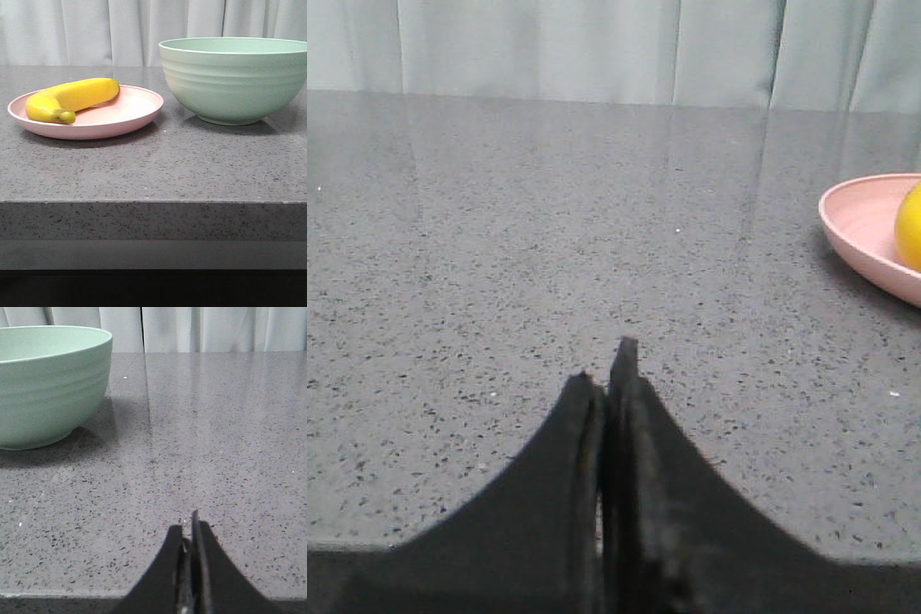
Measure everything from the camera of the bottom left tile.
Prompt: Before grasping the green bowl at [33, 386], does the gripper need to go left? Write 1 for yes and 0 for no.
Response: 1

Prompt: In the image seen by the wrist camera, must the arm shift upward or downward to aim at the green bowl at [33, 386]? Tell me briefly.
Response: Move up in the image.

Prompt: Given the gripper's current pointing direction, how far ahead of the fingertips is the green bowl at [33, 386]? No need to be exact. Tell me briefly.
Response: I'd say 0.16 metres.

